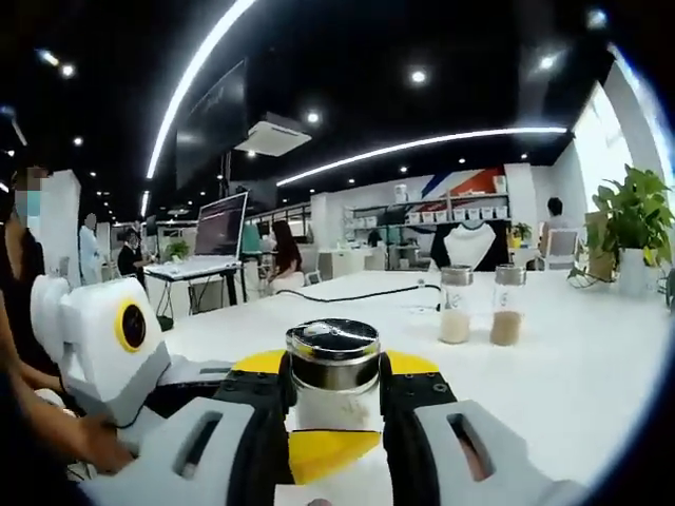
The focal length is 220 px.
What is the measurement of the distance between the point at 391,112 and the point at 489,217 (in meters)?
2.931

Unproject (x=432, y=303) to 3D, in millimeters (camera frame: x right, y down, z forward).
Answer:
(251, 130, 527)

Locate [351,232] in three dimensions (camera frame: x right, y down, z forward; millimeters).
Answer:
(430, -537, 5897)

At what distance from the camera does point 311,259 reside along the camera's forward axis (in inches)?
108.61

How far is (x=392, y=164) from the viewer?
519.7 centimetres

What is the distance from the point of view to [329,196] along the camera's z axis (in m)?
5.878

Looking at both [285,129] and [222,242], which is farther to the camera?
[285,129]

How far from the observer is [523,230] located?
2.133 m

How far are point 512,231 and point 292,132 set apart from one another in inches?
130.54

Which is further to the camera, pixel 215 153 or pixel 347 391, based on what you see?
pixel 215 153

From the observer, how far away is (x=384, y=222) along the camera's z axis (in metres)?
3.909

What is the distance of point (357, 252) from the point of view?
3.642 meters

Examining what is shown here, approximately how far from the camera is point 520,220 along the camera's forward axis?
11.246 feet

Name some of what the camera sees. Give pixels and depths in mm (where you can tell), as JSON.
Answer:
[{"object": "white bench", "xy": [591, 369]}, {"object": "seasoning bottle", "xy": [333, 380], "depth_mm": 89}]

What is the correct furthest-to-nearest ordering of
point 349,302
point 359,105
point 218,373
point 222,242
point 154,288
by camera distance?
point 359,105 > point 154,288 > point 222,242 > point 349,302 > point 218,373

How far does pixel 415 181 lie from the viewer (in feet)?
17.278

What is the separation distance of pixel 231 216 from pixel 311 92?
2570 mm

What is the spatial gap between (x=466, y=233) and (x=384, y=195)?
476.9cm
